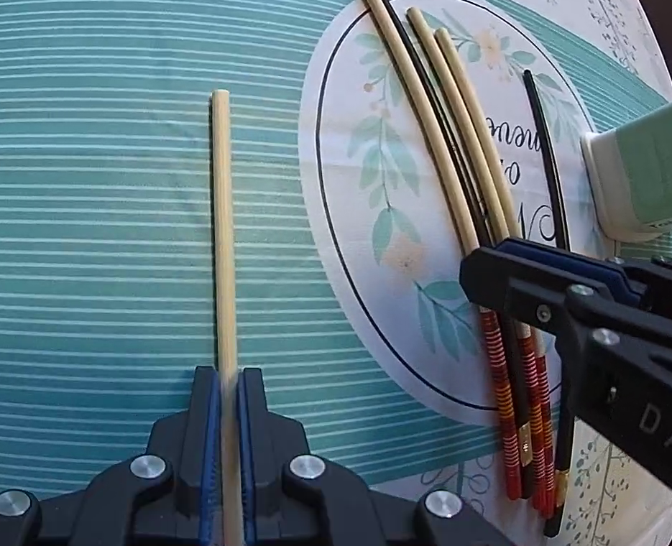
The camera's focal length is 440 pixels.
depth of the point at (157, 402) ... 12.0 cm.
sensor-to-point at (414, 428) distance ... 15.6 cm.
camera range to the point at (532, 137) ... 19.9 cm.
